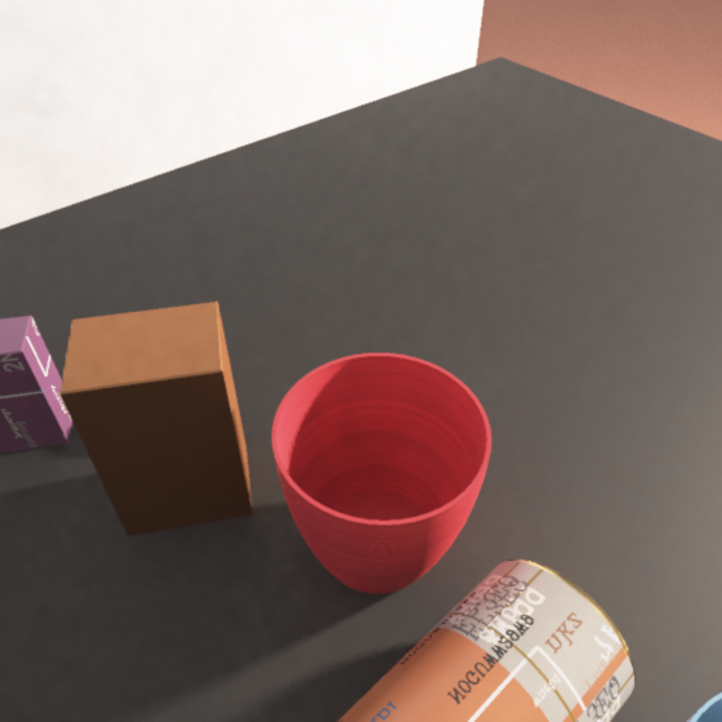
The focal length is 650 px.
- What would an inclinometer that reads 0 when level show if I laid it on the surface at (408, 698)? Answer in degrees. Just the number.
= 31
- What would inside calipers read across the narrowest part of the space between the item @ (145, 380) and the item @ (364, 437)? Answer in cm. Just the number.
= 2.4
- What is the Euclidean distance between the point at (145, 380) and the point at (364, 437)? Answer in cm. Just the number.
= 13.1
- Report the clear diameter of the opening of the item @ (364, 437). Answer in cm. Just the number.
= 9.6
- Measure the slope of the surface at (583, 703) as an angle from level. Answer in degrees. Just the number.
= 45
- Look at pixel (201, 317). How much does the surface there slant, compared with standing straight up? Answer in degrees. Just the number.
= 90
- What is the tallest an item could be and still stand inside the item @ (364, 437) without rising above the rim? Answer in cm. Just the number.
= 9.6
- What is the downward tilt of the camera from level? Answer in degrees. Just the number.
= 45
